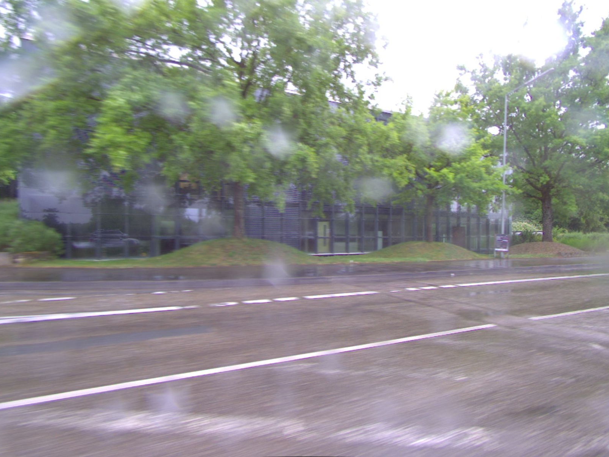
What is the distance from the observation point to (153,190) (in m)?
20.9

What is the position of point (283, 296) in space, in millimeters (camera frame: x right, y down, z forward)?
(-456, 1397, 8064)

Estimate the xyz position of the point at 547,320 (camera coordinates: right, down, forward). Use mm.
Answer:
(4143, 1499, 6311)

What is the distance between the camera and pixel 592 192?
26.5 metres

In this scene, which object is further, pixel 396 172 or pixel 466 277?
pixel 396 172

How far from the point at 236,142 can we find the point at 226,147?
1.14ft

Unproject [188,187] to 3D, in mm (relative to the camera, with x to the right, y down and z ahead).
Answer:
(-6705, -2239, 21778)

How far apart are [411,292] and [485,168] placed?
46.0 feet

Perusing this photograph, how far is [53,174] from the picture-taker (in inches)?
735

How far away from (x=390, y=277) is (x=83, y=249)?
16055 mm

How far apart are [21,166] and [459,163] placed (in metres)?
18.8

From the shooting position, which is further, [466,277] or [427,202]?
[427,202]

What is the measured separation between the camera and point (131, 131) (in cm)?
1052

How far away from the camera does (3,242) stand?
12778 mm

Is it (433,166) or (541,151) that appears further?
(541,151)

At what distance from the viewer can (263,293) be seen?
8247mm

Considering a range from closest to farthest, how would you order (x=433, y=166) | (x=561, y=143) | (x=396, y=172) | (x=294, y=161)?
(x=294, y=161)
(x=396, y=172)
(x=433, y=166)
(x=561, y=143)

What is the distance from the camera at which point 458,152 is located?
18.3 metres

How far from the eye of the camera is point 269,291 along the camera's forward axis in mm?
8443

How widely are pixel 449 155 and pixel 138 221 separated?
54.9 ft

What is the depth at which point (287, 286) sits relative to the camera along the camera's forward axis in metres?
9.06

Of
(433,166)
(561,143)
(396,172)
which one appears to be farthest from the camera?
(561,143)

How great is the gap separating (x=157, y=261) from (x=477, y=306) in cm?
1012
